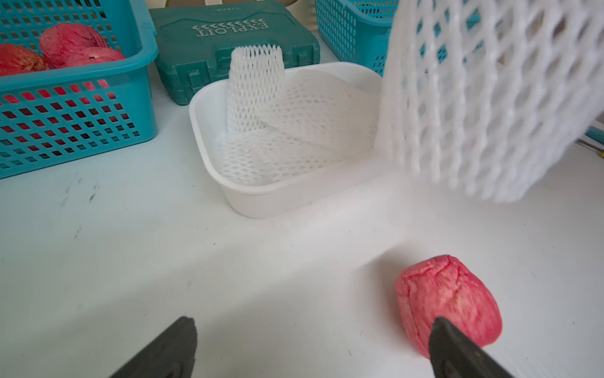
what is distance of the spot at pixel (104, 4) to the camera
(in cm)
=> roughly 36.1cm
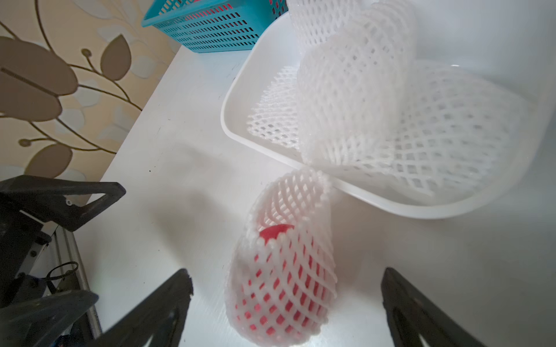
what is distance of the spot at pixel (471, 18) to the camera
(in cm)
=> roughly 14.4cm
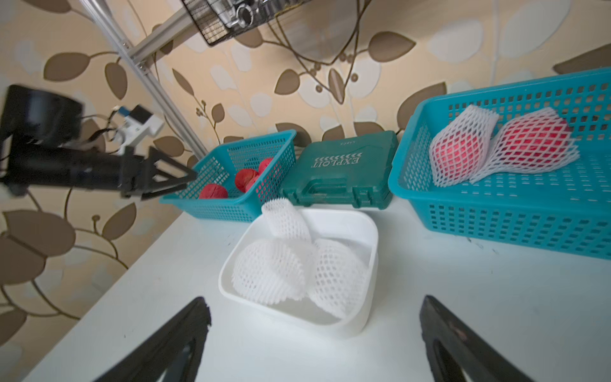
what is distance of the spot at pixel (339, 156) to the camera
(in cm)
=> roughly 48.8cm
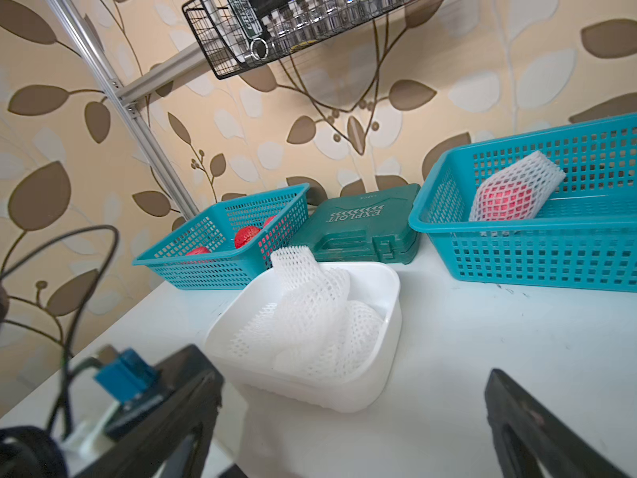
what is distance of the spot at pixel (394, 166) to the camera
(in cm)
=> roughly 55.2cm
